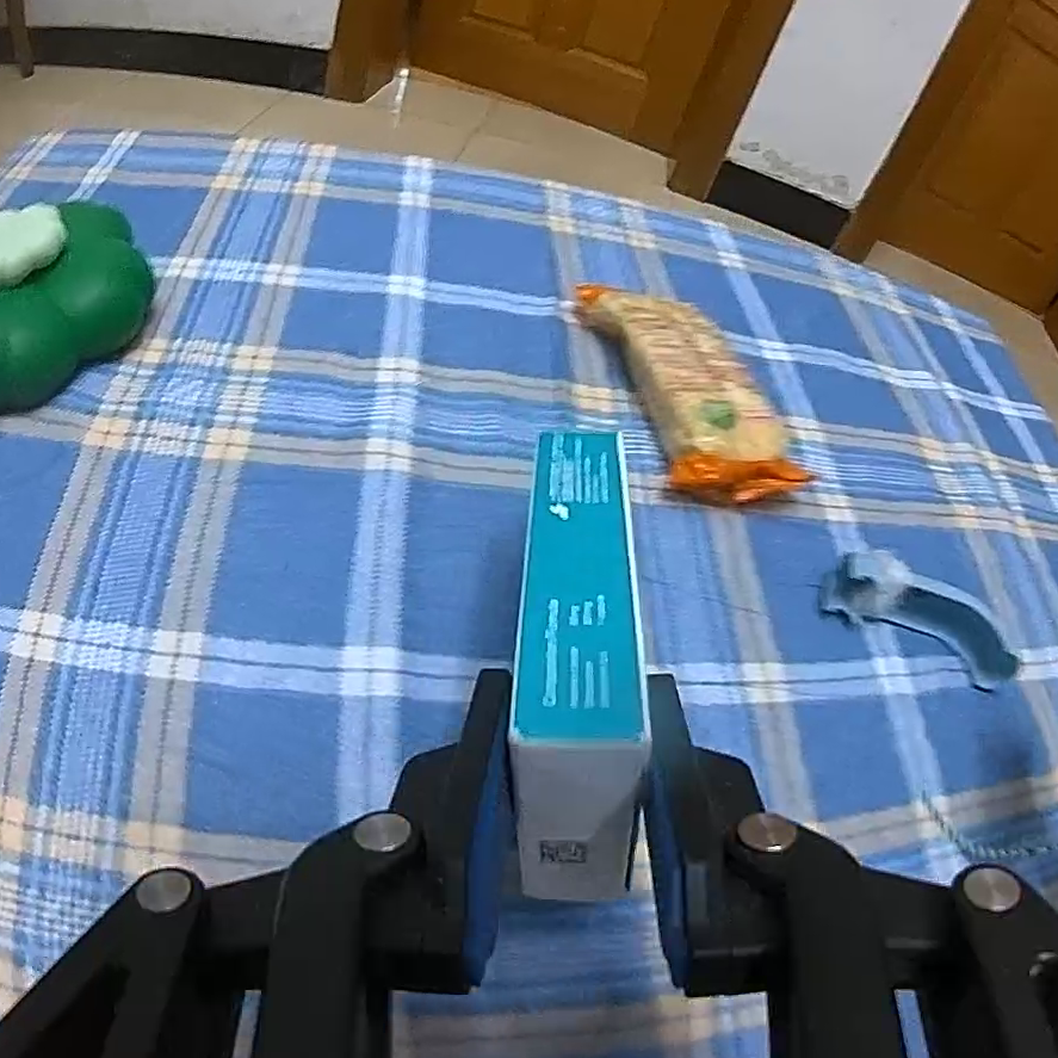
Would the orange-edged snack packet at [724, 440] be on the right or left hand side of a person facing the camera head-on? Left.
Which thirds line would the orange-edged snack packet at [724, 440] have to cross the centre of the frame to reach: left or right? Left.
